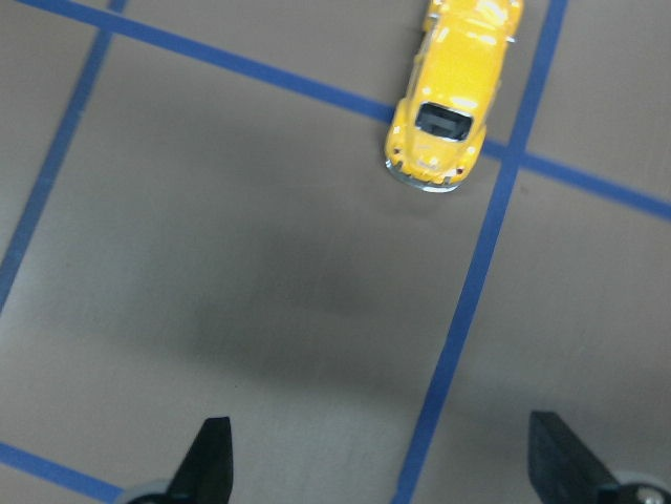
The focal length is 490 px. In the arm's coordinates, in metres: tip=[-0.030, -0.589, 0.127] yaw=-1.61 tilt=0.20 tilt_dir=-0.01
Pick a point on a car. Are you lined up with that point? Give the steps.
Car: at (436, 133)
Where the gripper would land: (363, 371)
Offset right in the image ~ 0.039 m
Offset up in the image ~ 0.128 m
Image right, in the arm's axes = (cos(yaw), sin(yaw)) = (cos(-1.61), sin(-1.61)) = (-0.039, -0.999)
Image up, in the arm's axes = (-sin(yaw), cos(yaw)) = (0.999, -0.039)
Move = offset right * image right + offset up * image up = 0.039 * (-0.039, -0.999) + 0.128 * (0.999, -0.039) = (0.126, -0.044) m
Goal = tip + move = (-0.030, -0.589) + (0.126, -0.044) = (0.096, -0.633) m
Length of the move = sqrt(0.126**2 + (-0.044)**2) = 0.133 m
Lined up (within 0.02 m)? 0.133 >= 0.02, so no
